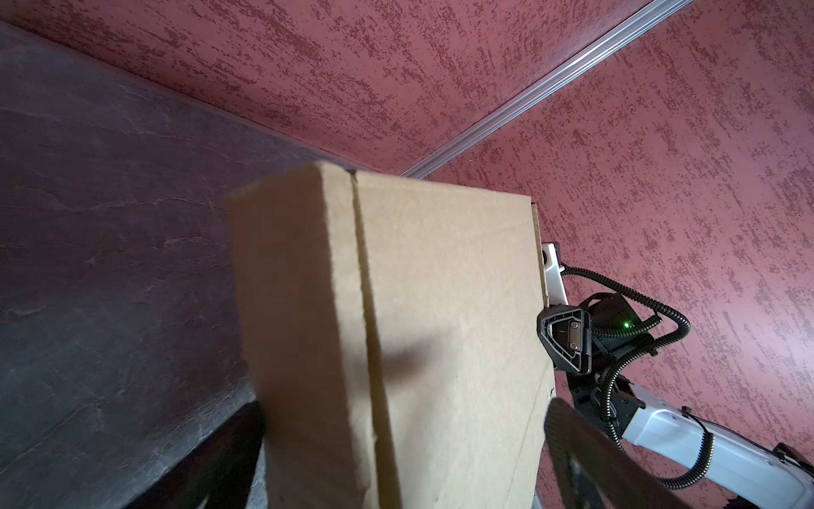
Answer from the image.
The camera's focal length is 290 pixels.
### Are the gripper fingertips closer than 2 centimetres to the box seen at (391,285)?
no

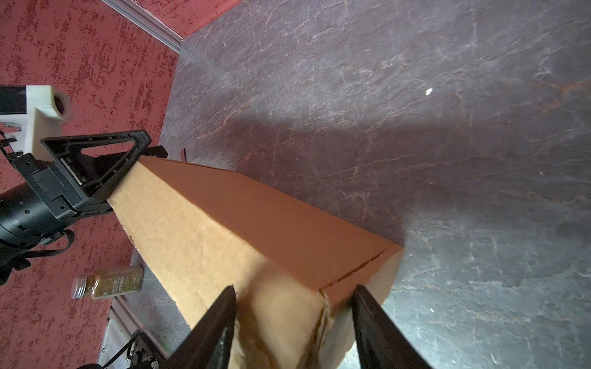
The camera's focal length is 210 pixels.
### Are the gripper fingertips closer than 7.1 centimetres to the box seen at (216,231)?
yes

